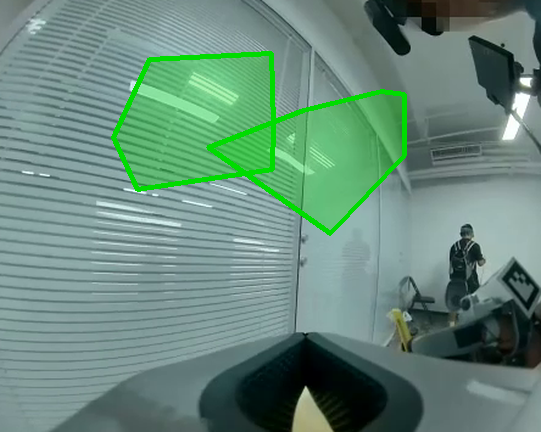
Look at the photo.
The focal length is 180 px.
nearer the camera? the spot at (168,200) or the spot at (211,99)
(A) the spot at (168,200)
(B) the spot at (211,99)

A

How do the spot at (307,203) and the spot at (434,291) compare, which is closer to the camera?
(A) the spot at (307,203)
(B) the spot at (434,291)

A

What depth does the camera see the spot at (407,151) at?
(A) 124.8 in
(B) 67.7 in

A

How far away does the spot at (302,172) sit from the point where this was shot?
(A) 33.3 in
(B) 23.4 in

A

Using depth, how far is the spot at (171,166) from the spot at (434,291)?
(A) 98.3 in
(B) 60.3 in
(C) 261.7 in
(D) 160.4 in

D

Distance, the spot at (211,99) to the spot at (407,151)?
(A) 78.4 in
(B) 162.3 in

B

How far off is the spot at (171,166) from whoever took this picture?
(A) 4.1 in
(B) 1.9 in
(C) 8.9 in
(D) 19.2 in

D

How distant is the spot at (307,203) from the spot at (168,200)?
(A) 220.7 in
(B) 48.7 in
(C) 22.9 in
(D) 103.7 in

C

